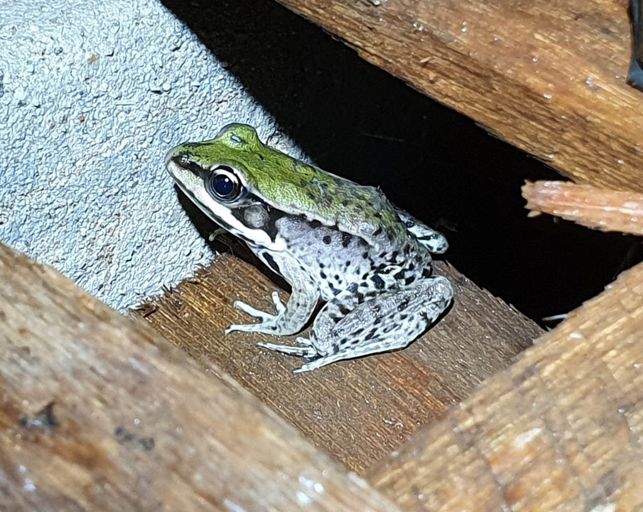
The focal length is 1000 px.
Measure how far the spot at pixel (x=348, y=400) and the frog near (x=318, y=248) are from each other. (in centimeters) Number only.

3

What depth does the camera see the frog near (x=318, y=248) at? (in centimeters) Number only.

22

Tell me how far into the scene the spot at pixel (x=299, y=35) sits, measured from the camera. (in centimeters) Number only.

21

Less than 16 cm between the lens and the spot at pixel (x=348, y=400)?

No

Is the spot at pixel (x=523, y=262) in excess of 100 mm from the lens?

Yes

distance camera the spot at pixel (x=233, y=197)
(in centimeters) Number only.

21

